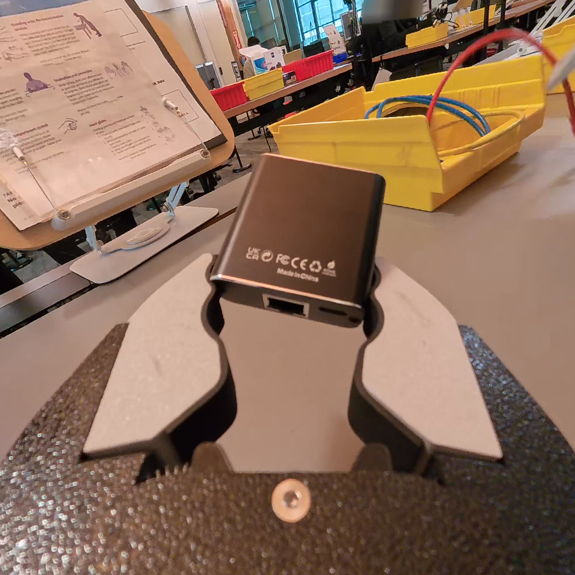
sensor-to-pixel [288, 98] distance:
209.2 centimetres.
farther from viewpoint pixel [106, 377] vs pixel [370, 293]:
Pixel [370, 293].
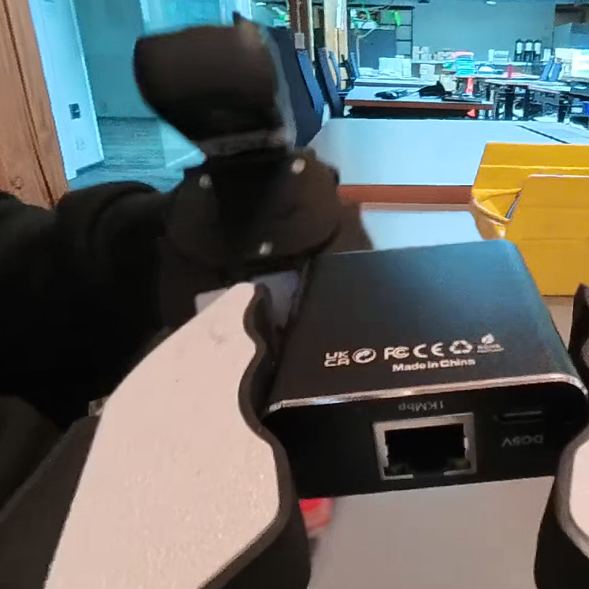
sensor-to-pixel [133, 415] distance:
9.6 centimetres.
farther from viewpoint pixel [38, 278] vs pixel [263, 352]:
Pixel [38, 278].
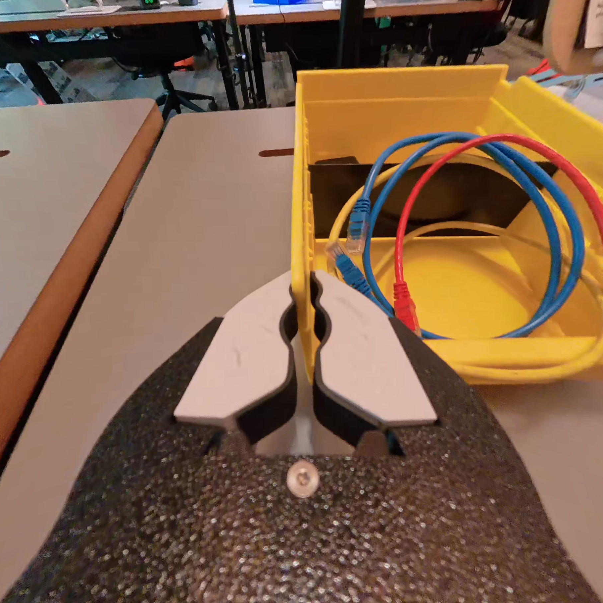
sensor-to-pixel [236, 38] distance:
112.4 centimetres.
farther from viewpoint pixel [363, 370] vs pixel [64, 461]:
Pixel [64, 461].
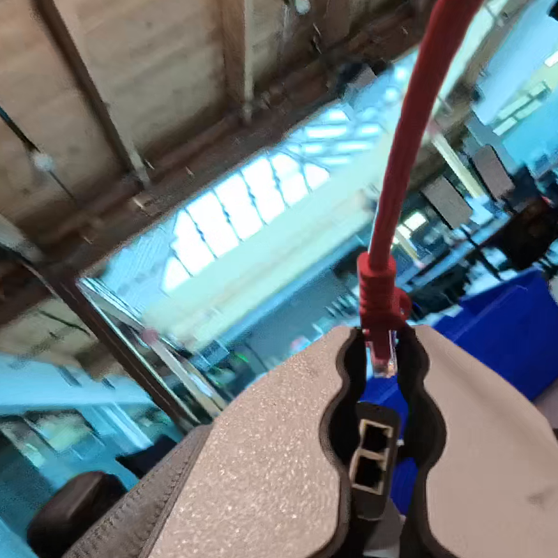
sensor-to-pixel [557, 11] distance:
183.3 centimetres.
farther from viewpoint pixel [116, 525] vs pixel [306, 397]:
Pixel [306, 397].
